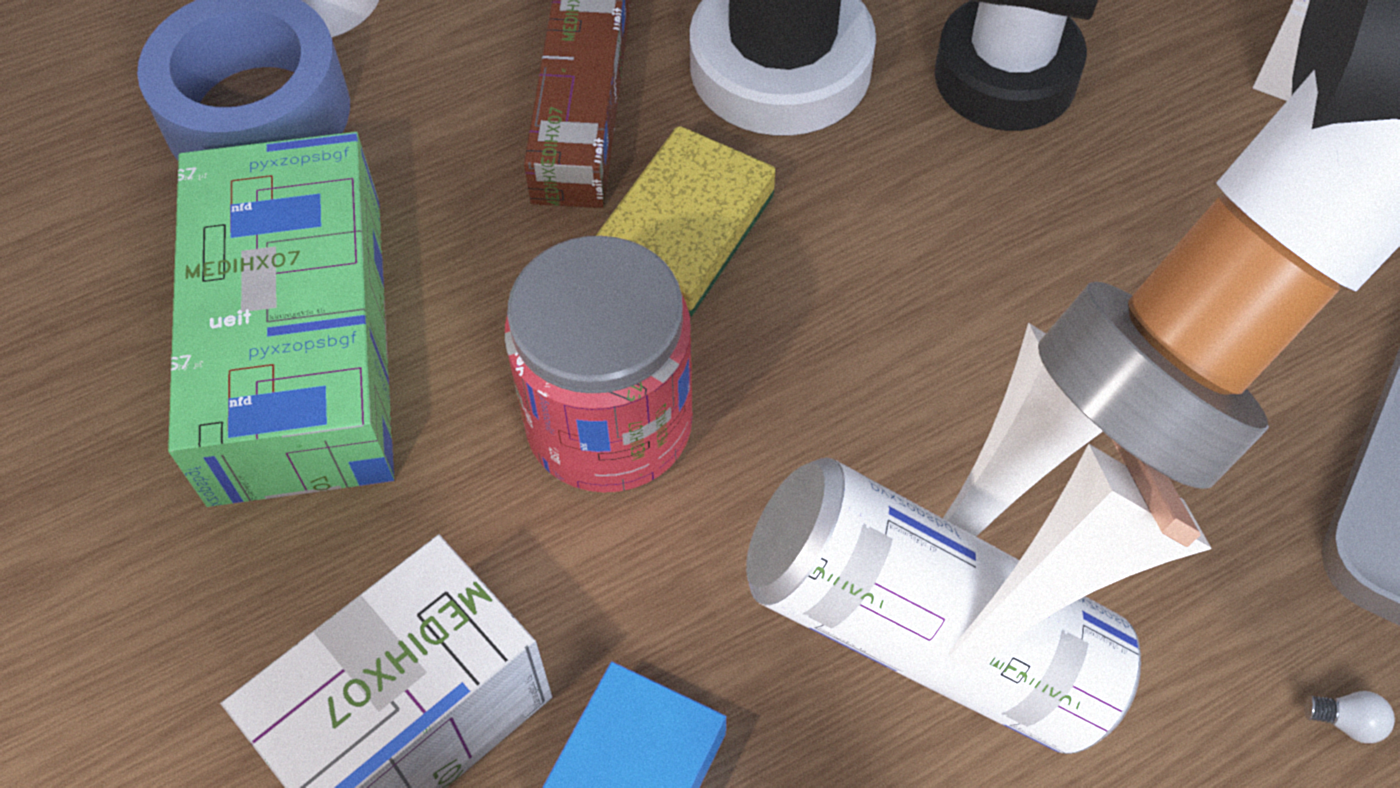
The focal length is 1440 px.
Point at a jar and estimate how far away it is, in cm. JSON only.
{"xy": [601, 362], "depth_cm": 65.3}
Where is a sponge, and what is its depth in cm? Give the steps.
Position in the image: (694, 208)
Endpoints: (641, 174), (738, 246)
Apparent span = √((738 − 641)² + (246 − 174)²) = 121 px
Actual span ≈ 7.1 cm
Distance = focal length × actual span ÷ apparent span = 1440 × 7.1 ÷ 121 = 84.5 cm
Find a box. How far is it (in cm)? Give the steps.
Position in the image: (279, 322)
Endpoints: (263, 143), (282, 495)
Apparent span = √((282 − 263)² + (495 − 143)²) = 353 px
Actual span ≈ 19.5 cm
Distance = focal length × actual span ÷ apparent span = 1440 × 19.5 ÷ 353 = 79.5 cm
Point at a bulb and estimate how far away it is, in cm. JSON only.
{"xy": [1354, 715], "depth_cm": 66.5}
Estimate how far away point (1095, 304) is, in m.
0.431
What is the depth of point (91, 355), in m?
0.791
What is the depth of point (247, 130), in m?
0.811
